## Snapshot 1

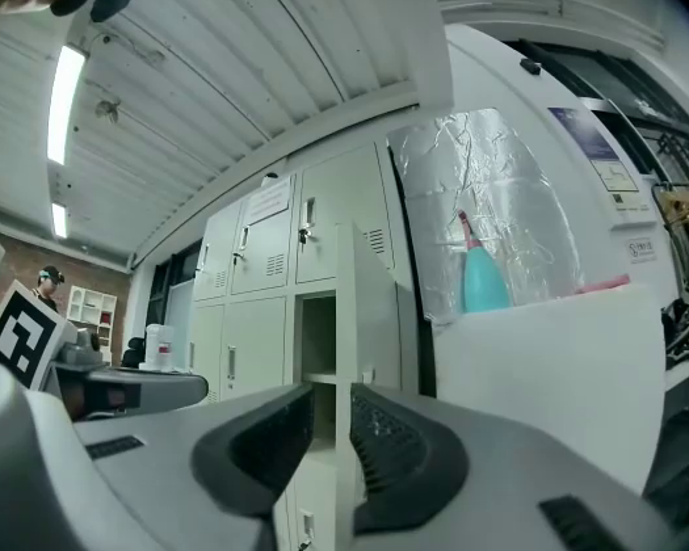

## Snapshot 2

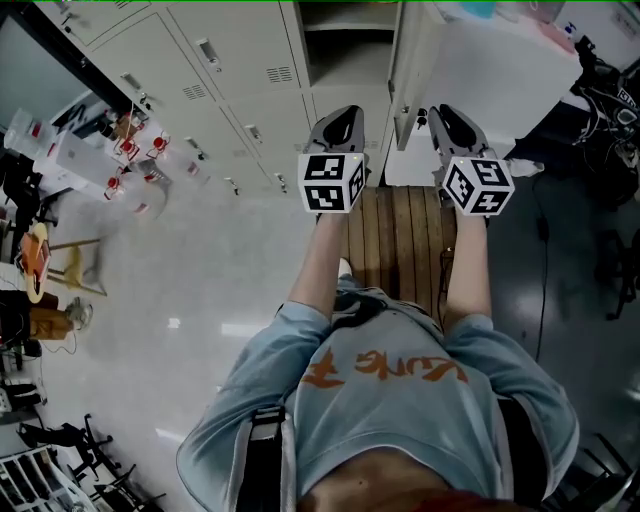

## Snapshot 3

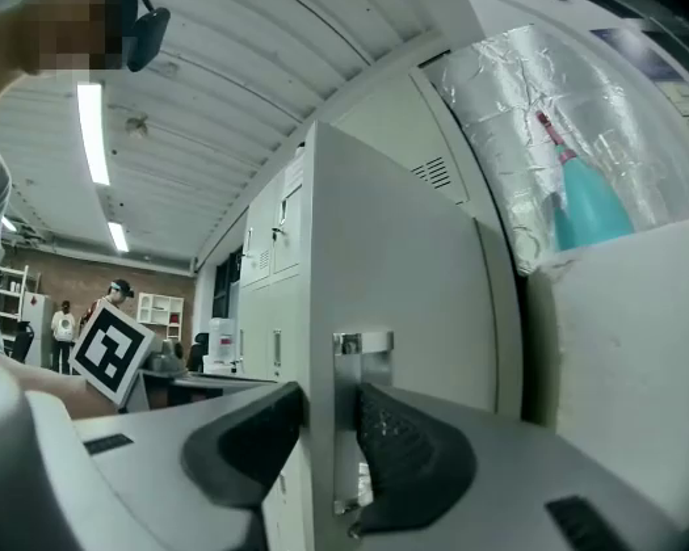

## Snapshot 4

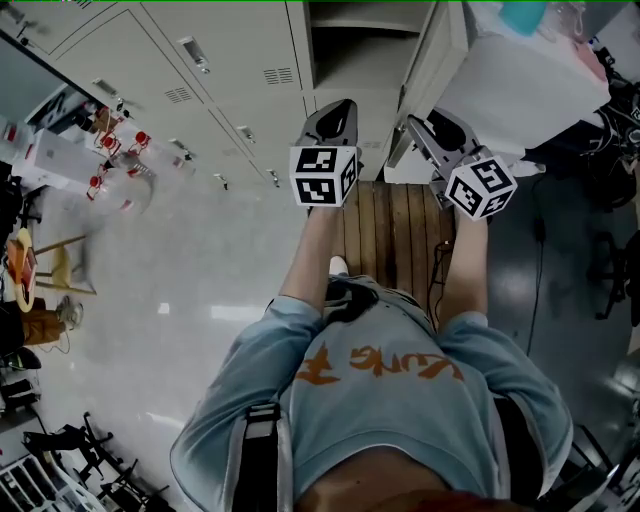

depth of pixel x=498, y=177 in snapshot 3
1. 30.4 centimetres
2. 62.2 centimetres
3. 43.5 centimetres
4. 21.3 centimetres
1.

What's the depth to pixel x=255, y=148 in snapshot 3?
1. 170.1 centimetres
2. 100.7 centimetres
1.

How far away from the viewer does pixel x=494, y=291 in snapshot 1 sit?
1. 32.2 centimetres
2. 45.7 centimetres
1.

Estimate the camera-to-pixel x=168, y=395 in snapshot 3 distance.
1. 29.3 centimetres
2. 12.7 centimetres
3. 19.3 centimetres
2.

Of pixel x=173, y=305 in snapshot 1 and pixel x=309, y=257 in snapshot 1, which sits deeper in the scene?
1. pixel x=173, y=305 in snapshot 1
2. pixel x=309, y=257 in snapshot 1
1.

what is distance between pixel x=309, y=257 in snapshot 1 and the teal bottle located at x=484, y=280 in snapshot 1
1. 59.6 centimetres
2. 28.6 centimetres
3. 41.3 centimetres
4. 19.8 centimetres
3.

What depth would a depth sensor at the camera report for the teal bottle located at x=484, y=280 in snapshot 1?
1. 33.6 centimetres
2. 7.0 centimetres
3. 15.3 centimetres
1.

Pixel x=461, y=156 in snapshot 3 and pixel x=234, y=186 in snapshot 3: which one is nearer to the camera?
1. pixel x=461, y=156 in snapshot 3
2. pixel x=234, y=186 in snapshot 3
1.

